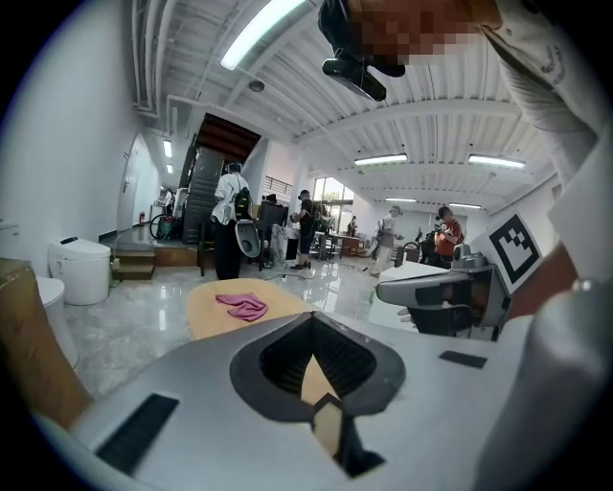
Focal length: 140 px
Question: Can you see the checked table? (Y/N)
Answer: N.

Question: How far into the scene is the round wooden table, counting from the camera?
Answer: 41cm.

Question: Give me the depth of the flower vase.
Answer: Not found.

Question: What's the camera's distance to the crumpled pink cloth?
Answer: 52cm.

